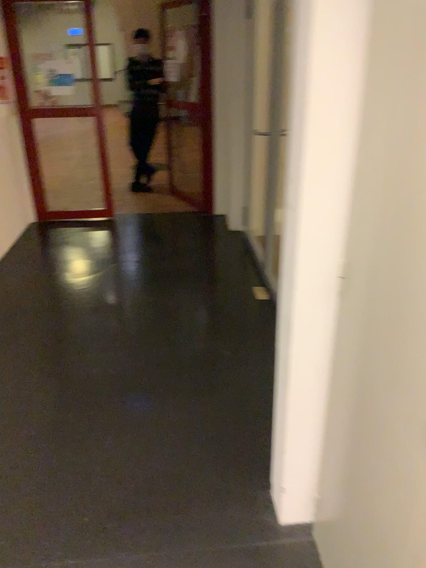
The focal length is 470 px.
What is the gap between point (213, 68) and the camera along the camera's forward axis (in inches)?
176

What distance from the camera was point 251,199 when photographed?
174 inches

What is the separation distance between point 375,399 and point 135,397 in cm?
152

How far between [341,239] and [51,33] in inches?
167

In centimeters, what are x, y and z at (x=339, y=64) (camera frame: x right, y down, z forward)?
(27, -45, 100)

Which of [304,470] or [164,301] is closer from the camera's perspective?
[304,470]

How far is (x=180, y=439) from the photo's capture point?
79.1 inches

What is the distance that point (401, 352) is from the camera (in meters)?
0.92

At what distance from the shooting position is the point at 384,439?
3.18ft

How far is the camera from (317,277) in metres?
1.21

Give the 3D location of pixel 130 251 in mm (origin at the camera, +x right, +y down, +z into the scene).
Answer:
(-712, -238, 4141)

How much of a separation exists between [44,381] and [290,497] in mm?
1395

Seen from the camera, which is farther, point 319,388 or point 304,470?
point 304,470

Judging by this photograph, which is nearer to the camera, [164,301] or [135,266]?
[164,301]

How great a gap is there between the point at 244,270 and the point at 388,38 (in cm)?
283

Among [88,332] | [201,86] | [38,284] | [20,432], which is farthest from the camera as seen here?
[201,86]

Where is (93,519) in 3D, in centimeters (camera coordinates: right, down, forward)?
(-41, 84, 165)

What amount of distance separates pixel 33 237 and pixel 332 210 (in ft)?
12.8

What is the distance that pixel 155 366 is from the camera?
2545mm

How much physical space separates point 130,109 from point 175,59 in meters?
0.64

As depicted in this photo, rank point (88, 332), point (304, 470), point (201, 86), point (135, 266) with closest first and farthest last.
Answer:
point (304, 470) < point (88, 332) < point (135, 266) < point (201, 86)

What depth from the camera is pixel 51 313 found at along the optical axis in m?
3.11

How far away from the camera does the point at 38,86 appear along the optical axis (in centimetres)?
441
